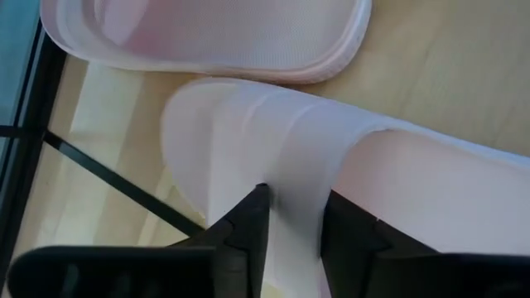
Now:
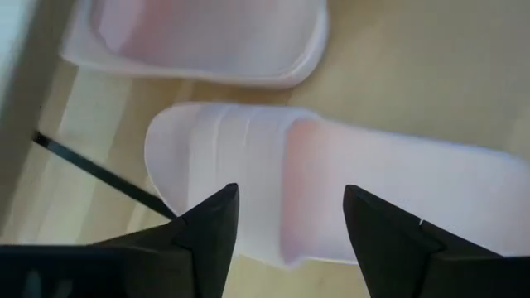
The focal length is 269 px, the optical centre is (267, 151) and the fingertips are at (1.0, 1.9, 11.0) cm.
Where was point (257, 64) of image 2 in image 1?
[282, 53]
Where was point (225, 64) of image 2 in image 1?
[243, 54]
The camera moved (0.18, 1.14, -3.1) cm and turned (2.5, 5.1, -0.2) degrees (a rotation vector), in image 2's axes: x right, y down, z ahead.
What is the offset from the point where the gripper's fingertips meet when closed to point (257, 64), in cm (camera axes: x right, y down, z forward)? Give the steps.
Match in image 1: (282, 53)
Lens distortion: small
With the camera's turn undone = (282, 53) rotated by (-2.5, -5.1, 0.2) degrees = (258, 66)
Shift in y = 66 - 64 = 2 px, too small to triangulate
Depth ≈ 18.0 cm
Right of the camera = (x - centre x) × depth / focal length = (257 - 267) × 18.0 / 269 = -0.7 cm
Down from the camera = (y - centre y) × depth / focal length = (64 - 151) × 18.0 / 269 = -5.8 cm
From the fingertips = (right, down, depth) - fingertips = (-0.7, -5.8, 18.0) - (1.0, 1.9, 11.0) = (-1.7, -7.7, 7.0) cm
Is that point where the fingertips would close? no
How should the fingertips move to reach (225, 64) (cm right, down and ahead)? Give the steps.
Match in image 1: (243, 54)
Lens distortion: small
With the camera's turn undone = (243, 54) rotated by (-2.5, -5.1, 0.2) degrees = (219, 66)
Shift in x = 219 - 225 = -6 px, too small to triangulate
Depth ≈ 19.2 cm
Right of the camera = (x - centre x) × depth / focal length = (225 - 267) × 19.2 / 269 = -3.0 cm
Down from the camera = (y - centre y) × depth / focal length = (64 - 151) × 19.2 / 269 = -6.2 cm
From the fingertips = (right, down, depth) - fingertips = (-3.0, -6.2, 19.2) - (1.0, 1.9, 11.0) = (-4.0, -8.1, 8.2) cm
Is that point where the fingertips would close? no
